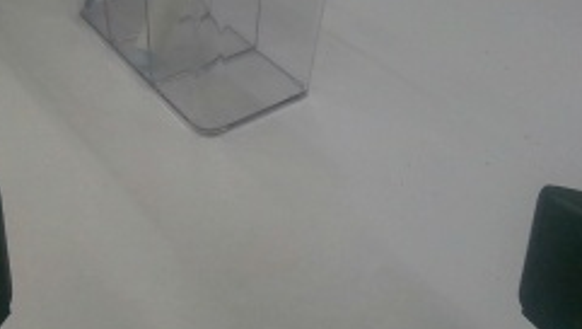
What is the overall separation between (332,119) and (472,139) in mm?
58

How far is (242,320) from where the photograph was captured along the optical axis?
0.156 m

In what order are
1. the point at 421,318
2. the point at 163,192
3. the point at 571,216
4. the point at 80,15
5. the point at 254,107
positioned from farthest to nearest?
the point at 80,15 > the point at 254,107 > the point at 163,192 > the point at 421,318 > the point at 571,216

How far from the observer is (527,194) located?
0.212m

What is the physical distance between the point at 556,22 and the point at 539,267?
26.8 centimetres

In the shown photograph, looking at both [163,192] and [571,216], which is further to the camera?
[163,192]

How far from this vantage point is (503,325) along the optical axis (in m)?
0.169

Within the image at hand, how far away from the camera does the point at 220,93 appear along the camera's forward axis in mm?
202

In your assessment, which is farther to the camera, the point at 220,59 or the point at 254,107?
the point at 254,107

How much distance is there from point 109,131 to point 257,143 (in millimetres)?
60

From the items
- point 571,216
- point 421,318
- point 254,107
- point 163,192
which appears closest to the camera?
point 571,216

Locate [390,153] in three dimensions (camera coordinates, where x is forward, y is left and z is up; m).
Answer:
(0.220, -0.038, 0.004)

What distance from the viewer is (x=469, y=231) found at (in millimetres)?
195

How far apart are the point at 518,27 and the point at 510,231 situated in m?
0.153

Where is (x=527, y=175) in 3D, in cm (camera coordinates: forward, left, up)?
(22.0, -9.0, -0.4)

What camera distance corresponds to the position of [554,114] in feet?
0.827

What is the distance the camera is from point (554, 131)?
243 millimetres

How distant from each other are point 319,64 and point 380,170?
2.90 inches

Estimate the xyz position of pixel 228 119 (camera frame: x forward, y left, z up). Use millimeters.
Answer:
(215, 26, 18)

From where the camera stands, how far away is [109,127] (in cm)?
20.9

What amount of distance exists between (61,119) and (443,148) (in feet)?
0.518

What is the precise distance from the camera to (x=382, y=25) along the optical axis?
0.293 m

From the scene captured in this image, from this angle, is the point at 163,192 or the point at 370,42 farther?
the point at 370,42
